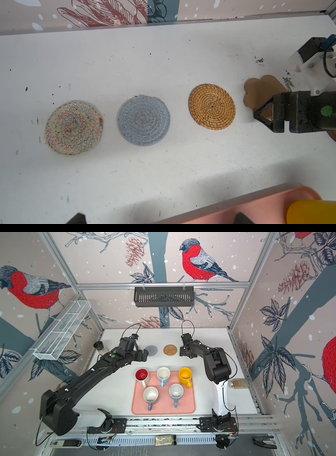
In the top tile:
How far forward of the tool tip is the tan rattan round at x=212, y=107, along the tool axis in inches? Number only.

10.5

Sighting down the gripper, is the grey-blue woven round at x=143, y=120 within 1 inch of that line? Reply YES or NO.

NO

How would the gripper need to translate, in its own coordinates, for its tips to touch the brown flower-shaped cork coaster at x=257, y=94 in inches? Number only. Count right and down and forward as positive.

9.3, 0.0, 11.9

Is the tan rattan round at x=212, y=107 on the left or right of the gripper as seen in the photo?

right

Approach-axis distance from fingertips to the grey-blue woven round at x=143, y=120, please. Give it in inches. Number only.

9.0

